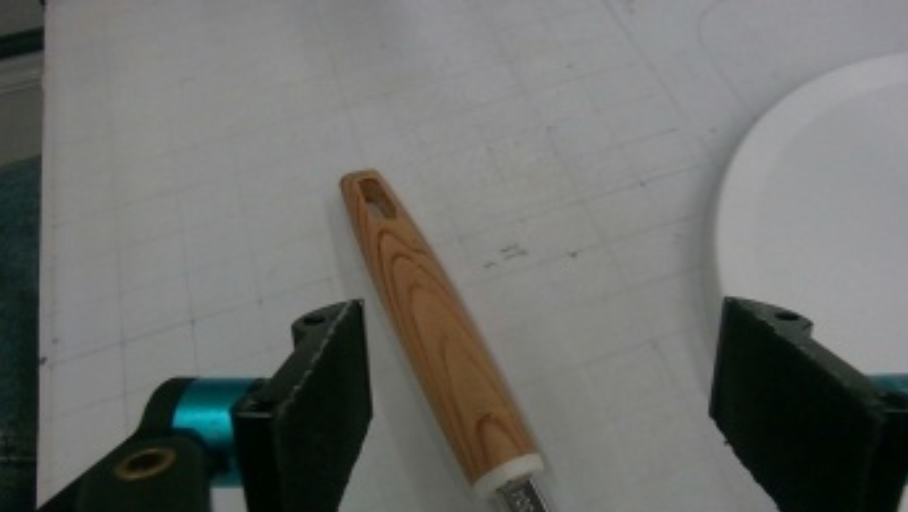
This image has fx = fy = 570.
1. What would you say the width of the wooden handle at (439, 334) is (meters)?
0.02
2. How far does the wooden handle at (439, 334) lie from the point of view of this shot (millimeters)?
160
